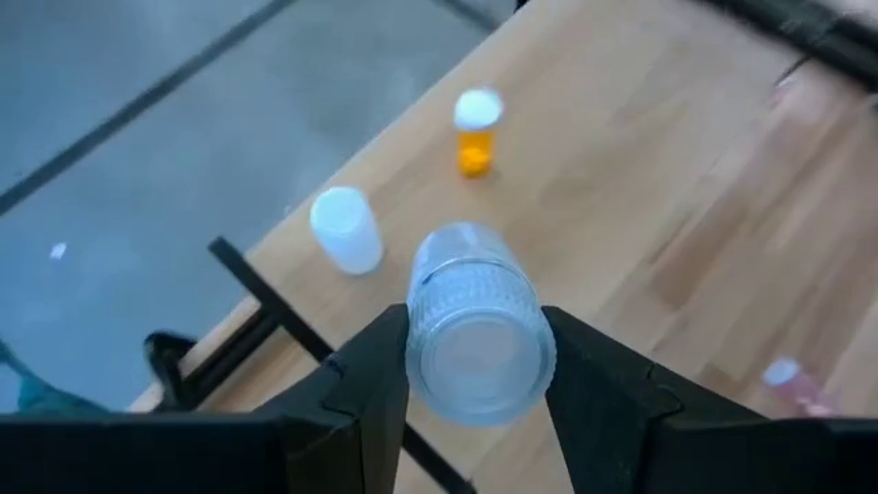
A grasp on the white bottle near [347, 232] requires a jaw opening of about 1.3in.
